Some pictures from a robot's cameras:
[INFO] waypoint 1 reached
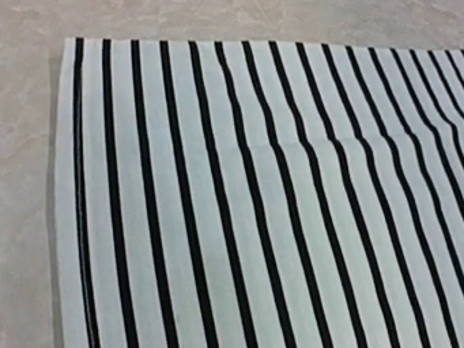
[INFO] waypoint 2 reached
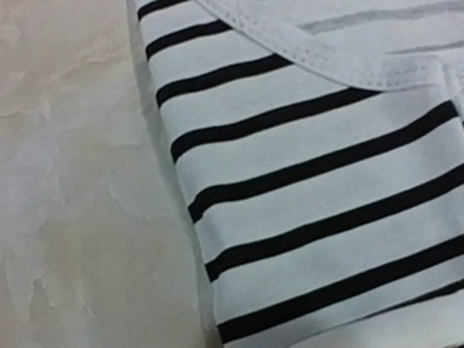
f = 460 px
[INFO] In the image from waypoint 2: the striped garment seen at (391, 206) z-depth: 12.8cm
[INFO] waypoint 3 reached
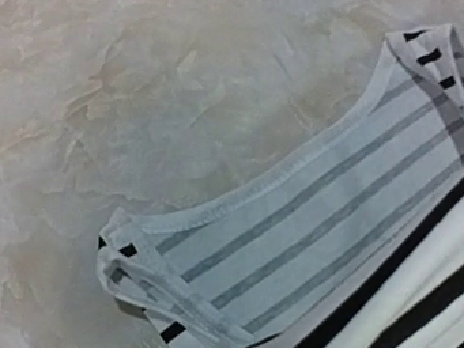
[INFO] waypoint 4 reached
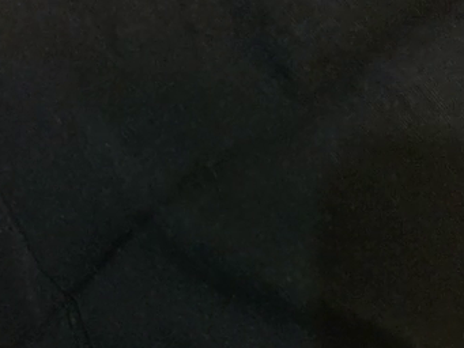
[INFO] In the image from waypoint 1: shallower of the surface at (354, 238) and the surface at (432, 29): The surface at (354, 238)
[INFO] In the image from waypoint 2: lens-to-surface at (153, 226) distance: 14.0cm
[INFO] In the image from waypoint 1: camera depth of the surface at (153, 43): 29.6cm
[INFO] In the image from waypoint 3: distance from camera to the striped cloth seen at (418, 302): 8.6cm
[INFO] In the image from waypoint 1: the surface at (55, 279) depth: 21.2cm
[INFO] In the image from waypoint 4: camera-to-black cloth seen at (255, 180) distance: 10.5cm
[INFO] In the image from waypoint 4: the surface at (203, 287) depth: 11.1cm
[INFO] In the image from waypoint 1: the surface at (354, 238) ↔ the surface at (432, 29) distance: 22.0cm
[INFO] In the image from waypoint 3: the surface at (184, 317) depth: 20.2cm
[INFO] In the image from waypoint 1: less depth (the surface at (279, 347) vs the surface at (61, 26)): The surface at (279, 347)
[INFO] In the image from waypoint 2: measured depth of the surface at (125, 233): 14.0cm
